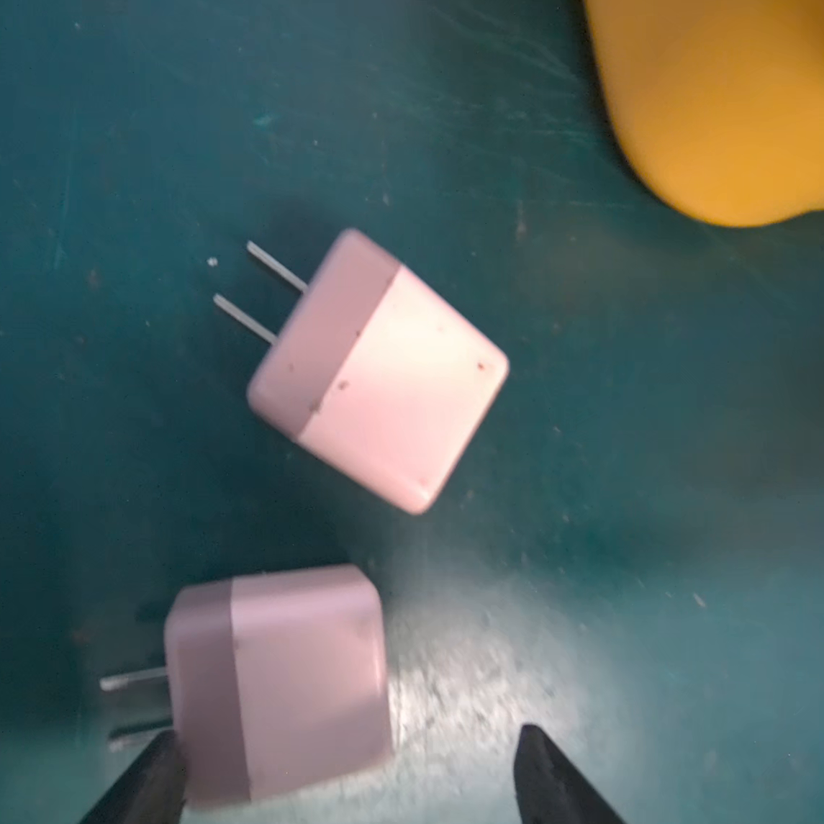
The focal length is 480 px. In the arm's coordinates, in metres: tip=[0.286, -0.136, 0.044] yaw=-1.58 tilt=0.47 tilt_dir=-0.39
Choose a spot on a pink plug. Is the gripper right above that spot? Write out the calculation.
Pink plug: pixel (273, 684)
Going straight down, the gripper lands at: (345, 708)
Gap right in the image ~ -0.015 m
Gap up in the image ~ 0.006 m
Image right, in the arm's axes = (cos(yaw), sin(yaw)) = (cos(-1.58), sin(-1.58)) = (-0.009, -1.000)
Image up, in the arm's axes = (-sin(yaw), cos(yaw)) = (1.000, -0.009)
Move = gap right * image right + gap up * image up = -0.015 * (-0.009, -1.000) + 0.006 * (1.000, -0.009) = (0.006, 0.015) m
Target = tip + move = (0.286, -0.136) + (0.006, 0.015) = (0.292, -0.121) m
Length of the move = sqrt(0.006**2 + 0.015**2) = 0.016 m
Lined up (within 0.02 m)? 0.016 < 0.02, so yes
